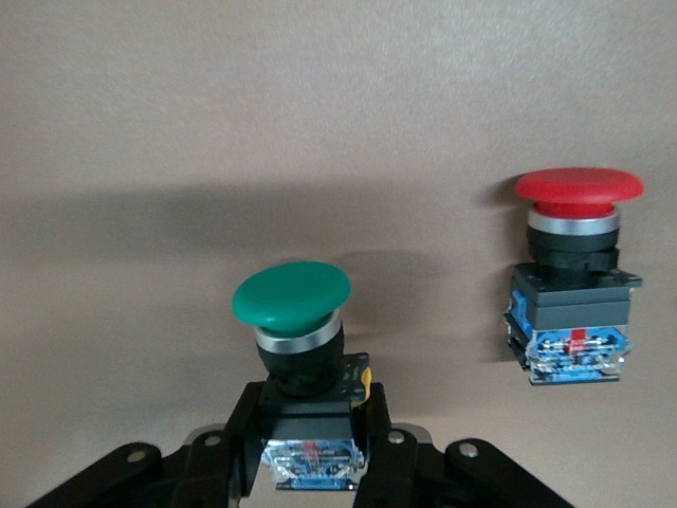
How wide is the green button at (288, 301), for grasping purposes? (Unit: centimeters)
3.5 cm
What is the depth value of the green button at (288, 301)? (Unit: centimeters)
12.2 cm
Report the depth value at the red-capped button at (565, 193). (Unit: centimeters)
12.6 cm
